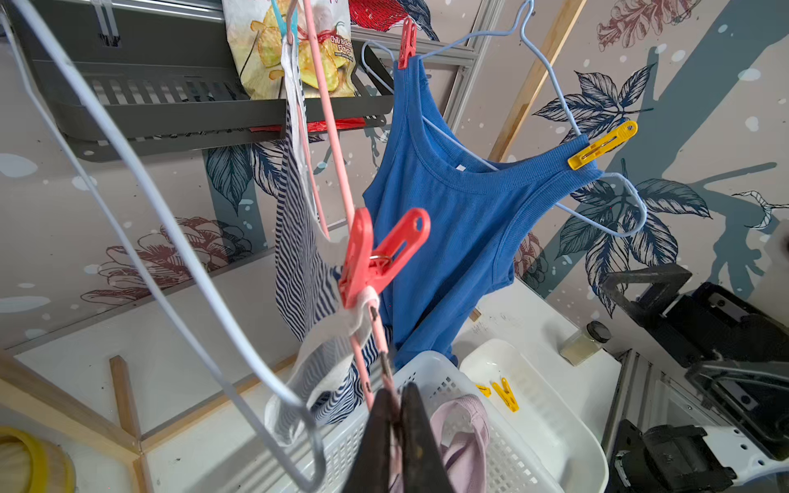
If this photo were printed on clear film and viewed from the front, would the yellow clothespin at x=626, y=130 be on the right or left of the red clothespin at x=412, y=42? right
Suppose the red clothespin at x=412, y=42 gets towed away from the yellow clothespin at x=626, y=130. Which side of the red clothespin at x=412, y=42 is at the back, left or right? right
